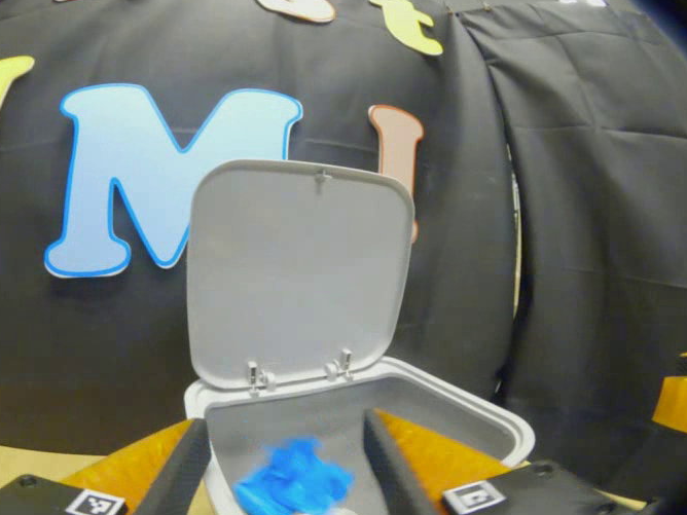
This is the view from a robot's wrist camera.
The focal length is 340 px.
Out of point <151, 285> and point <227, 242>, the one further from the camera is point <151, 285>.
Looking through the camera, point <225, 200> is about 23.6cm away.
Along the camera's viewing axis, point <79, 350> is 33.4cm out.
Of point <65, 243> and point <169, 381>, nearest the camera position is point <65, 243>.
